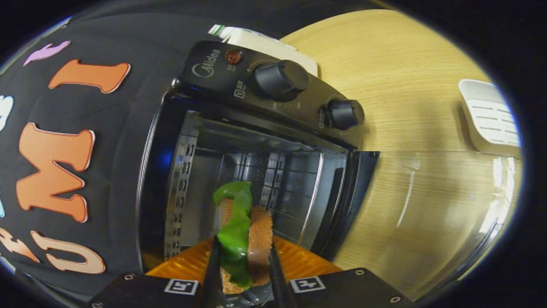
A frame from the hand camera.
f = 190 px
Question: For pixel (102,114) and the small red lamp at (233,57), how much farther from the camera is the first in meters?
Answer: 0.26 metres

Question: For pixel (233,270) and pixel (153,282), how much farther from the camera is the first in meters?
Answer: 0.05 metres

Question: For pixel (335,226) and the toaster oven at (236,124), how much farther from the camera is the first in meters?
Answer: 0.05 metres

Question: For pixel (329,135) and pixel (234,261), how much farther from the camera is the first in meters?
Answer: 0.05 metres

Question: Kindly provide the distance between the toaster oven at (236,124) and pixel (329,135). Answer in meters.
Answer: 0.08 metres

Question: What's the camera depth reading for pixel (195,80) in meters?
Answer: 0.10 metres

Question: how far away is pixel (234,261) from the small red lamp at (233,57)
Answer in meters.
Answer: 0.16 metres

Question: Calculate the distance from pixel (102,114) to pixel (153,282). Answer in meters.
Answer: 0.57 metres

